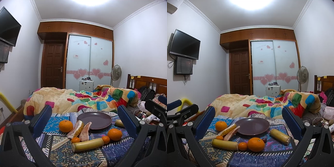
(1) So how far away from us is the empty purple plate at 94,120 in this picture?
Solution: about 0.42 m
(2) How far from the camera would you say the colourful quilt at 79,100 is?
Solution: about 0.79 m
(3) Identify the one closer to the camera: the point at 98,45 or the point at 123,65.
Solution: the point at 123,65
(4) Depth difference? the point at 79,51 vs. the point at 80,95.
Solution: about 1.02 m
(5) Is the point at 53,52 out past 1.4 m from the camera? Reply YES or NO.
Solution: YES
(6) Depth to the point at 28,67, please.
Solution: about 1.70 m
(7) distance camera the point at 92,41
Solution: about 2.21 m
